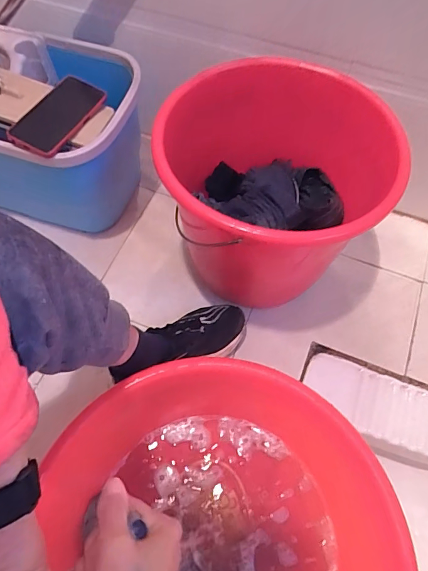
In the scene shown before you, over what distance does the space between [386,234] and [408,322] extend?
0.191m

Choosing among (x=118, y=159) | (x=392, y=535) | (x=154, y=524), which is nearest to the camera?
(x=154, y=524)

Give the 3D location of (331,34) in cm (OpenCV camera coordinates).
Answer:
(23.7, -50.7, 80.1)

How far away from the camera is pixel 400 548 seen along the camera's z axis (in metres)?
0.493

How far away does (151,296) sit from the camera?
2.630 ft

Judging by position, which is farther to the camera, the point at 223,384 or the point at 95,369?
the point at 95,369

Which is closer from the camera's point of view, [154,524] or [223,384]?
[154,524]

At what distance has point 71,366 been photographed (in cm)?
43.5

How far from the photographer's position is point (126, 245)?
33.67 inches

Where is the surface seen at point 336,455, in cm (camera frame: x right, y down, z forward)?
(17.7, 24.6, 57.5)

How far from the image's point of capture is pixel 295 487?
625 mm

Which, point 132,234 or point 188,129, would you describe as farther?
point 132,234

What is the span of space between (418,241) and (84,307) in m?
0.747

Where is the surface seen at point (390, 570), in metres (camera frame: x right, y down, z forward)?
(0.218, 0.354, 0.493)

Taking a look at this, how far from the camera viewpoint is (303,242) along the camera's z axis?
490 millimetres

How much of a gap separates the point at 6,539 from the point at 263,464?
470 mm

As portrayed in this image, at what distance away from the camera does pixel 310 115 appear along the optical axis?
0.670m

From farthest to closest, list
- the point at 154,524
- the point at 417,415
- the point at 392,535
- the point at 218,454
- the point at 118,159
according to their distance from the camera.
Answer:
the point at 118,159 → the point at 417,415 → the point at 218,454 → the point at 392,535 → the point at 154,524

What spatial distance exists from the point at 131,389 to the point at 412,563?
0.411 meters

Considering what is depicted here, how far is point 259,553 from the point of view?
58.2 cm

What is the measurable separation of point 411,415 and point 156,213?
0.641 metres

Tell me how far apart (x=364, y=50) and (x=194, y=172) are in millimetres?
481

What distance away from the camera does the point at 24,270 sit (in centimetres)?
29.5
